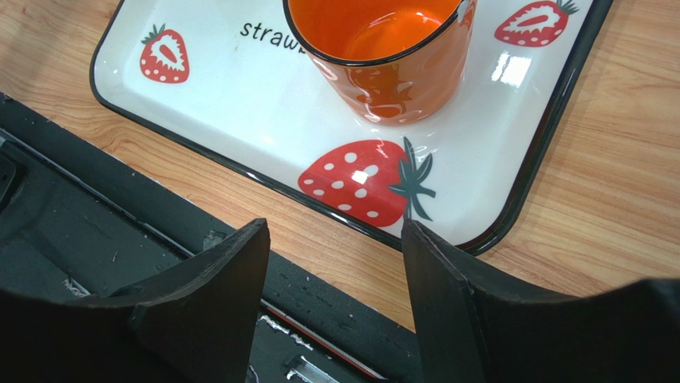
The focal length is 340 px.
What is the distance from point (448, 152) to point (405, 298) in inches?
3.63

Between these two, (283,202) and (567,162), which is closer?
(567,162)

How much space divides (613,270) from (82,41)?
1.519 feet

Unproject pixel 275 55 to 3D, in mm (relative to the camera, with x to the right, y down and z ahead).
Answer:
(-46, -101, 260)

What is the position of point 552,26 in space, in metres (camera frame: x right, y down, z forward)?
(0.130, -0.098, 0.205)

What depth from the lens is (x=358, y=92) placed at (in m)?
0.171

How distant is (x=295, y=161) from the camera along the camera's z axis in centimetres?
23.9

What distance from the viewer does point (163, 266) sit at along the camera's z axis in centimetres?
25.9

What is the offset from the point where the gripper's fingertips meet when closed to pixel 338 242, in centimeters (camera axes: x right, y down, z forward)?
(0.2, 1.7, 7.5)

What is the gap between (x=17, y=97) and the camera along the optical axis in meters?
0.347

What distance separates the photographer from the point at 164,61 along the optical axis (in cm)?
29.2

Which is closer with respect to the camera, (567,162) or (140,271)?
(567,162)

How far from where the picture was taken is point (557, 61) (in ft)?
0.640

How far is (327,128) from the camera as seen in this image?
0.236 metres

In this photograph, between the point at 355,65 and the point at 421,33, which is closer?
the point at 355,65

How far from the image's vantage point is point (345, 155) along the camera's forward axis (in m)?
0.229

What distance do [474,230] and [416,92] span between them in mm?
83

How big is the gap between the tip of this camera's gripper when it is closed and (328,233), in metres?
0.079

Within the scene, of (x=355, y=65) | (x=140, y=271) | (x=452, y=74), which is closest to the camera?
(x=355, y=65)

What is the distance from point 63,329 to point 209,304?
1.59 inches

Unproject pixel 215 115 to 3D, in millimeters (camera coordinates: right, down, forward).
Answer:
(-94, -57, 266)

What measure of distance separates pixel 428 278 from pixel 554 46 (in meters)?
0.178

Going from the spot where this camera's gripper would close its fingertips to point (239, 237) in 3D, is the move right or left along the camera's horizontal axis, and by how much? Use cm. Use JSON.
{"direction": "left", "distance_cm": 3.3}

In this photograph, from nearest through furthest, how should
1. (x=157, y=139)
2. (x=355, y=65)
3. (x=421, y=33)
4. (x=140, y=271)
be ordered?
(x=355, y=65), (x=421, y=33), (x=140, y=271), (x=157, y=139)

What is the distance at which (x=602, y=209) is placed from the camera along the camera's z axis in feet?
0.608

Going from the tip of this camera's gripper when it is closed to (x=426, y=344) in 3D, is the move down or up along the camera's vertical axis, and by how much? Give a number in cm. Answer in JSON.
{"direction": "down", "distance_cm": 3.2}

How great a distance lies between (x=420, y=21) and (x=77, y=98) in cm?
31.5
